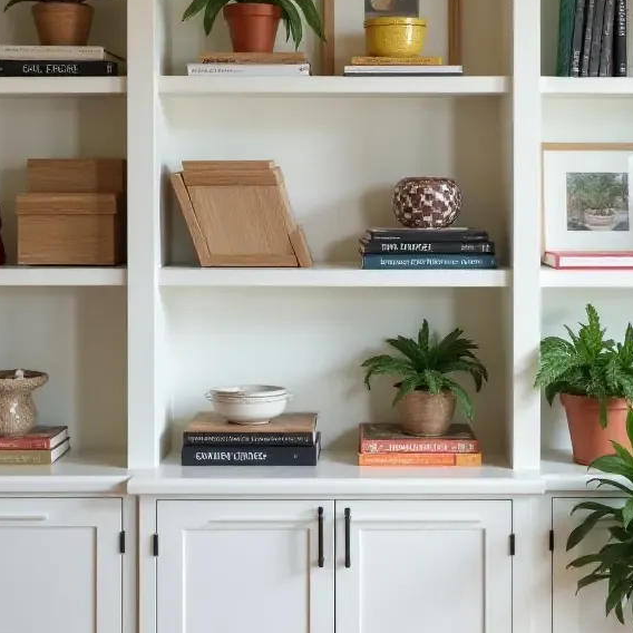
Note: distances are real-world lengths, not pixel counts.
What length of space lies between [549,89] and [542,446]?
95cm

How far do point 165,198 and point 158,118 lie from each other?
231 millimetres

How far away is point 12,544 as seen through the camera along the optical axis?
9.76 feet

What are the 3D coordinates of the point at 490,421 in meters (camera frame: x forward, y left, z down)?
(3.32, -0.47, 0.28)

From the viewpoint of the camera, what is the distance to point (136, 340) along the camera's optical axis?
3038 mm

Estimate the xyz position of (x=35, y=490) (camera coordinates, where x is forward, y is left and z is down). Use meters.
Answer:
(2.96, 0.67, 0.42)

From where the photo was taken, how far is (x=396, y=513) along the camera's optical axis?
2937 mm

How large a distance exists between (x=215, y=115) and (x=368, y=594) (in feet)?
4.31

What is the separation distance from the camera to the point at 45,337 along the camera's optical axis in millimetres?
3333

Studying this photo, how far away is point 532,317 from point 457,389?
0.26 meters

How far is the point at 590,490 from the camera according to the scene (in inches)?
117

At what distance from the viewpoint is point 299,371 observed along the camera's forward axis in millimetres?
3332

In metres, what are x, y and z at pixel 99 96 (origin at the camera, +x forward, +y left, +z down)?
(3.24, 0.57, -0.58)

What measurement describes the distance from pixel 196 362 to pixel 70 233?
501mm

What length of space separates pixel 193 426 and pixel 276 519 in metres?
0.33

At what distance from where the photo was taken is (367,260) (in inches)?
119

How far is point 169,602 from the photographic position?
2954 mm

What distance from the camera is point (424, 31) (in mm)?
3112
